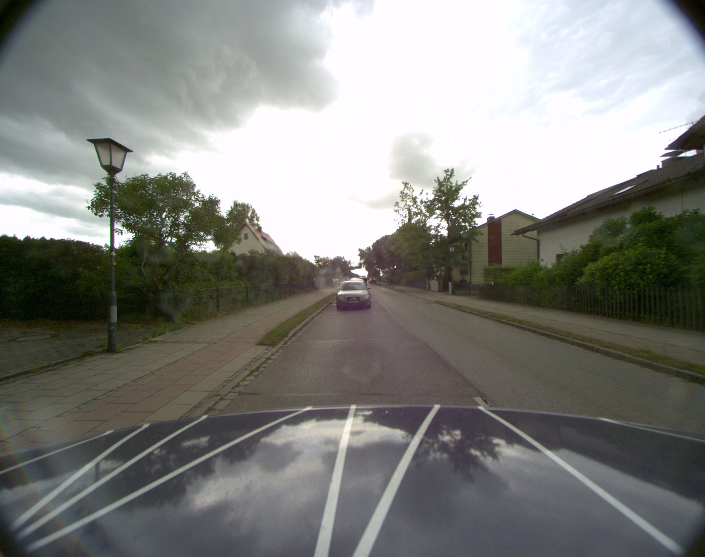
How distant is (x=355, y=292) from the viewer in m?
12.8

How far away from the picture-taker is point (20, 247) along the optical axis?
8127 millimetres

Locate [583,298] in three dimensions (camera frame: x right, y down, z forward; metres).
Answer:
(8.07, 0.60, 8.70)

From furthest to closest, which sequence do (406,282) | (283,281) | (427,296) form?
(406,282), (427,296), (283,281)

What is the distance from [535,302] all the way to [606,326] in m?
3.89

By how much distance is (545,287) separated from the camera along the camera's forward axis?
10342mm

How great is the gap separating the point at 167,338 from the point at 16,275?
20.7 feet

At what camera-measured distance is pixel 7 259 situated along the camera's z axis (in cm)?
794

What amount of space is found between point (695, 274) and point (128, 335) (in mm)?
14345

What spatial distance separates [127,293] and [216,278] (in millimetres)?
3783

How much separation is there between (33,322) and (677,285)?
19056mm

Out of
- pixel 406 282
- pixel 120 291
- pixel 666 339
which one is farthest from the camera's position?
pixel 406 282

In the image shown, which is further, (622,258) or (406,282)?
(406,282)

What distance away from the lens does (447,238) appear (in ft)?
95.3

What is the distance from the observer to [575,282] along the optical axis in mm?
9618

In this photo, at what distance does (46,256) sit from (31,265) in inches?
17.5

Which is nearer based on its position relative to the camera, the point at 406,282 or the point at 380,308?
the point at 380,308

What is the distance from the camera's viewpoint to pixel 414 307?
13879mm

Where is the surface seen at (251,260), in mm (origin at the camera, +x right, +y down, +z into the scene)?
(-6008, -1190, 14567)

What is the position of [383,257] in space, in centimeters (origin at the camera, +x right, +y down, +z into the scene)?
(692, -554, 5721)

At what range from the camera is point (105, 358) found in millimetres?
4836

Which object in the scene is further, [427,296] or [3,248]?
[427,296]

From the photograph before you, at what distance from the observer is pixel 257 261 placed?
15295mm
